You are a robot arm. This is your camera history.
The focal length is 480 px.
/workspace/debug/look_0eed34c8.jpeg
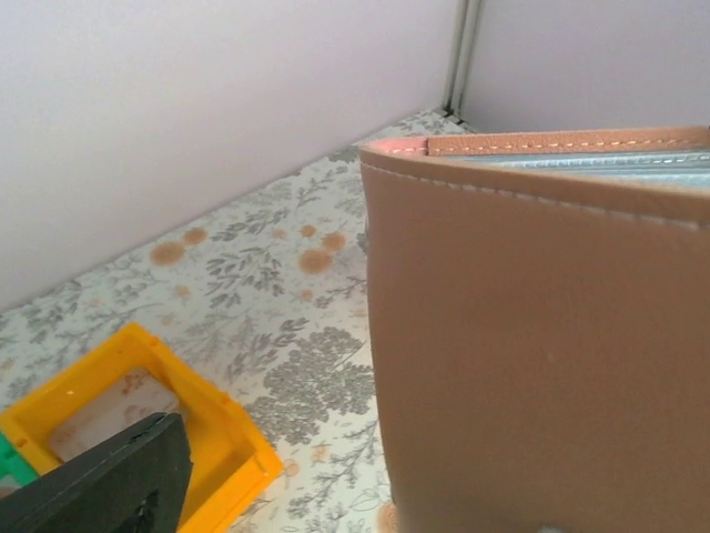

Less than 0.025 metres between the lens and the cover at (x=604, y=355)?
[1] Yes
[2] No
2
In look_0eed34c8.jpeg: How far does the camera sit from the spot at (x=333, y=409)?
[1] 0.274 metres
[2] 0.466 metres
2
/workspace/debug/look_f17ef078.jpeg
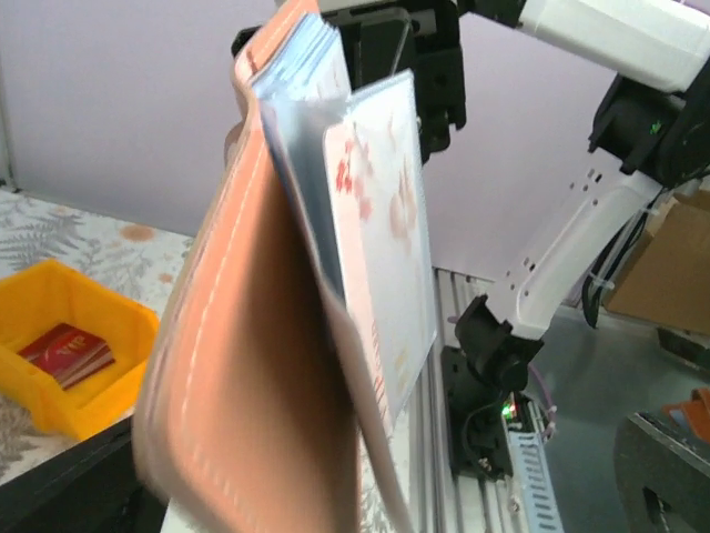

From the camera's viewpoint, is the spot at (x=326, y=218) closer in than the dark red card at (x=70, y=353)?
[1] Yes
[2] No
1
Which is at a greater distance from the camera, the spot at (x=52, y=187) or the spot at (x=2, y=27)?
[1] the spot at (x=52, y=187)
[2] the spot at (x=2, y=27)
1
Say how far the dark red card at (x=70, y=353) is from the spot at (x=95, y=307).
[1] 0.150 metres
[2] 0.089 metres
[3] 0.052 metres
3
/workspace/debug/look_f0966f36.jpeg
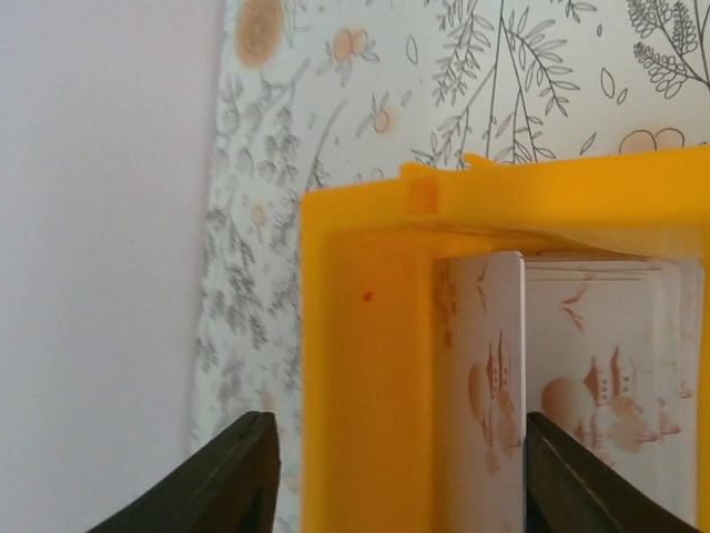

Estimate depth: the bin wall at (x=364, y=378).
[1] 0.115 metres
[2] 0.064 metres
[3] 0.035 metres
1
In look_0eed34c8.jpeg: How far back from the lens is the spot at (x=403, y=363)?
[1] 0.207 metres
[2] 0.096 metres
2
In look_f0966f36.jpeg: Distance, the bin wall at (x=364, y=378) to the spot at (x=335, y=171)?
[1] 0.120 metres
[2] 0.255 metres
1
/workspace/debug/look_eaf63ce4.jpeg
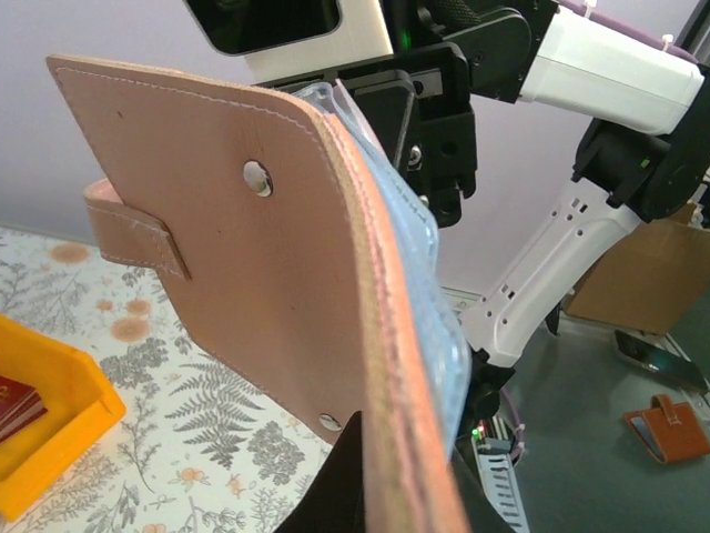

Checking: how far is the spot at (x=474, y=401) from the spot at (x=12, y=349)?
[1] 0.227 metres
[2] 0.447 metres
2
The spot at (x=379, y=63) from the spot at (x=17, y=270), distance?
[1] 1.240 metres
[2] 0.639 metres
2
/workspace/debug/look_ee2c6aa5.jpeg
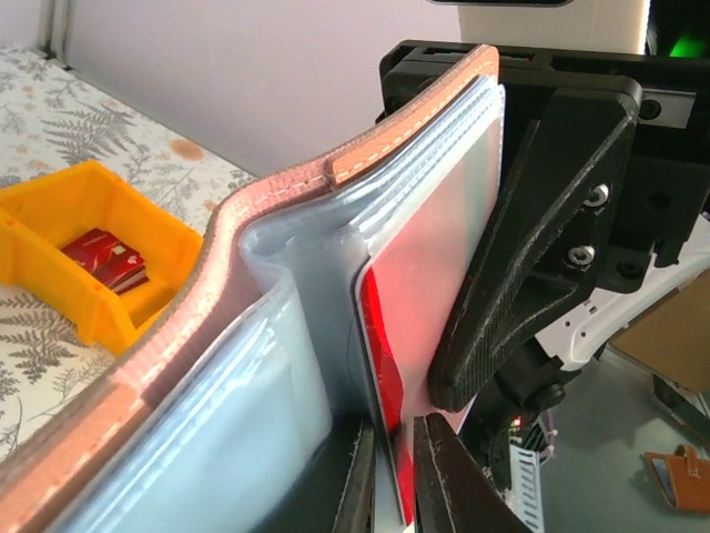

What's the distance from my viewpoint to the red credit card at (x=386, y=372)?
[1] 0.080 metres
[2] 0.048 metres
1
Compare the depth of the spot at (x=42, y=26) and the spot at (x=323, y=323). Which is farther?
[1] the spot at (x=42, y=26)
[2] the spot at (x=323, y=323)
1
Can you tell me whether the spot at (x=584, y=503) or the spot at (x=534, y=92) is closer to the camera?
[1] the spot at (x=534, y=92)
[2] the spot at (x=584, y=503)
1
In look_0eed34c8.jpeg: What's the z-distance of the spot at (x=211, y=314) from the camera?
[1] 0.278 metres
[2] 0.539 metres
2
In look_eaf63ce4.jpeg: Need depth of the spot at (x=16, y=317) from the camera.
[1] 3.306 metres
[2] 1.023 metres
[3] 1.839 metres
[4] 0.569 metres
4
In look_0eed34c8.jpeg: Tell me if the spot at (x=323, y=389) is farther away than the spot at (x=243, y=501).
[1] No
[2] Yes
2
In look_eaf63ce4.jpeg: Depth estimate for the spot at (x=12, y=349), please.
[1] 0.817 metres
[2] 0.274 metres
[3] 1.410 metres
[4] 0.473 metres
4
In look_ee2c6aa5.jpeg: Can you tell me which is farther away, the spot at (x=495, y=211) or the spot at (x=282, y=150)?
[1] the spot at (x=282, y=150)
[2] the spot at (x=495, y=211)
1
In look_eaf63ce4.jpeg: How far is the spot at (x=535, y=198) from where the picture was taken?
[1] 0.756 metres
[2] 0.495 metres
1
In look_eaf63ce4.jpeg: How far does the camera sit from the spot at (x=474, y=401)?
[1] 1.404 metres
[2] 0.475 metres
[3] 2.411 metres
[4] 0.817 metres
2
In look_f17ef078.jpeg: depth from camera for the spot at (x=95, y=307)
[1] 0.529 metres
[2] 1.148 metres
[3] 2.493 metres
1
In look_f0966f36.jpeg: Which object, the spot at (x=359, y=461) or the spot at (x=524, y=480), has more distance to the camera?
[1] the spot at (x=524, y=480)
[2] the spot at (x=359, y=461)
2
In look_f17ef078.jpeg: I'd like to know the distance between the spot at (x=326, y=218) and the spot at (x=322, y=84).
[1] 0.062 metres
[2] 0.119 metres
1
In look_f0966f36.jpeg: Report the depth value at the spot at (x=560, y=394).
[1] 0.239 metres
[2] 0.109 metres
2
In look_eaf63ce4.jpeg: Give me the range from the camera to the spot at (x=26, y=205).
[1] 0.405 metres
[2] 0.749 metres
2
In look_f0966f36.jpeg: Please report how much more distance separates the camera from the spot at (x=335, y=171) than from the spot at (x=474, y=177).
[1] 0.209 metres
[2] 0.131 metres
2
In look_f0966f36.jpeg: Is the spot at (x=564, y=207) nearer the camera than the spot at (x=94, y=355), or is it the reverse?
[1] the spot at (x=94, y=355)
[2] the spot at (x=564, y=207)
2
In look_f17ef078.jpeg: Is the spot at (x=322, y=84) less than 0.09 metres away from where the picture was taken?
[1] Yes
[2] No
2
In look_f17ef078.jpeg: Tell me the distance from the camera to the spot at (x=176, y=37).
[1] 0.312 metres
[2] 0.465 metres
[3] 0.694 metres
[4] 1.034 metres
3
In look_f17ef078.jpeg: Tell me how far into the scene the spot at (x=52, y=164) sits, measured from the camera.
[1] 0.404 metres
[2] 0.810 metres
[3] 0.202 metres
2
